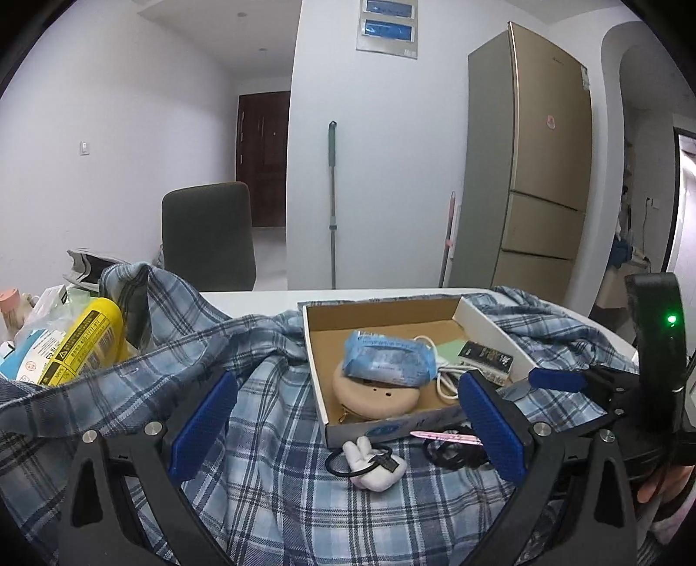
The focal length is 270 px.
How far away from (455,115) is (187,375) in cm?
156.5

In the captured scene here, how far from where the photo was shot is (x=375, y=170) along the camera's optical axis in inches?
49.79

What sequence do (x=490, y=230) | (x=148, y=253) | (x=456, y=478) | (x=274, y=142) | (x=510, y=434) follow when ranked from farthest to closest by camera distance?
(x=274, y=142)
(x=148, y=253)
(x=490, y=230)
(x=456, y=478)
(x=510, y=434)

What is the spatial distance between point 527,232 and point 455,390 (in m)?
0.99

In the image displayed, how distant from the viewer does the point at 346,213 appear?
1358 mm

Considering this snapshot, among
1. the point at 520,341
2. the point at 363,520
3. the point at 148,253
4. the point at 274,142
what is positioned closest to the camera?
the point at 363,520

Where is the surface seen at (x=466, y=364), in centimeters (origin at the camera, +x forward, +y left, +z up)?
(27.0, -13.3, -7.8)

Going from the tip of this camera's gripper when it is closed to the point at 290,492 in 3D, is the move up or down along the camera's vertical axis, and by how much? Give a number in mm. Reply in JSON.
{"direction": "down", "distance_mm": 115}

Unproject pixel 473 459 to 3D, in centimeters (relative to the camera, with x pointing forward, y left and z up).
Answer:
(17.6, -10.6, -13.9)

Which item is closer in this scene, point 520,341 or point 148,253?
point 520,341

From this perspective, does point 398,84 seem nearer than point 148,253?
Yes

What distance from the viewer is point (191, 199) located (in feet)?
2.55

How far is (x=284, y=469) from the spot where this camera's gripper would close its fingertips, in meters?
0.13

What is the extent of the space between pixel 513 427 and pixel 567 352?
39.0 cm

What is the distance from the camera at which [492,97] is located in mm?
842

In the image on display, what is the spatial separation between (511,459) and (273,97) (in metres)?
4.29

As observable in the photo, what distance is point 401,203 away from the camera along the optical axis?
1346 mm

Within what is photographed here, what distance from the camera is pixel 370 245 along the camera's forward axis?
1441mm

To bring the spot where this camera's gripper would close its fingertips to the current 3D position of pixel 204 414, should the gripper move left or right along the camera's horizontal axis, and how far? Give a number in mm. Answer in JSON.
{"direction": "left", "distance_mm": 50}

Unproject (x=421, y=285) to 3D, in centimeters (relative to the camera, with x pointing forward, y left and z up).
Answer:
(156.5, -44.6, 4.9)

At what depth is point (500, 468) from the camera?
64 millimetres

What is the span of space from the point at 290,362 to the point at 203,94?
3.27 meters

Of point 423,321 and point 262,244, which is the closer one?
point 423,321

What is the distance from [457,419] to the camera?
0.723ft

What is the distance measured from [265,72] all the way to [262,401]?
13.768 feet

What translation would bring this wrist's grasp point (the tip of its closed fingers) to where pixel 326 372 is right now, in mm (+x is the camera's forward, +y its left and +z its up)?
(156, 23, -51)

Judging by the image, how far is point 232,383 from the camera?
0.344ft
